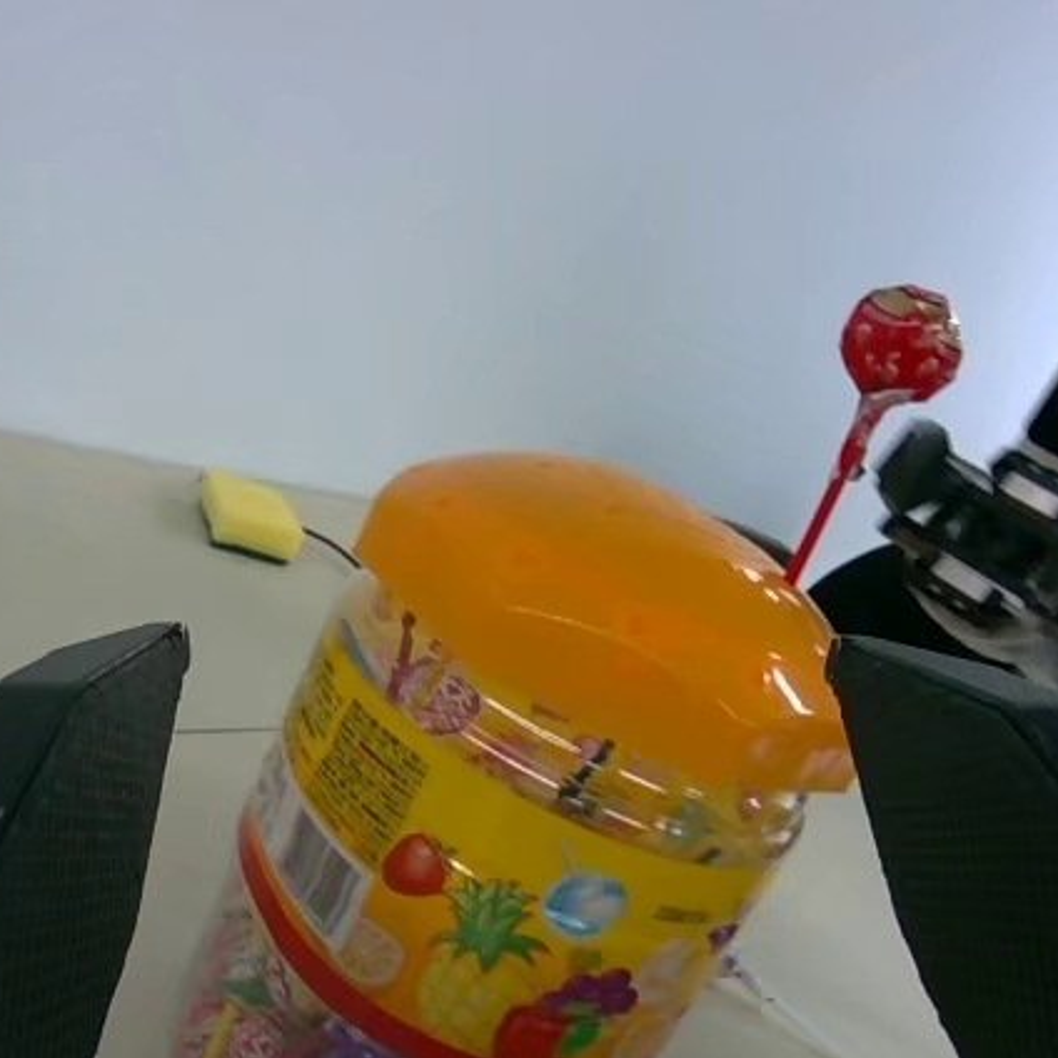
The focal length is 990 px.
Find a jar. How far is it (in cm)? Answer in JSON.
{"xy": [515, 874], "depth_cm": 17.3}
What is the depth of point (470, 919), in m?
0.177
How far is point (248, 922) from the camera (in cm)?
21.1
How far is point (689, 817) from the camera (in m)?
0.171
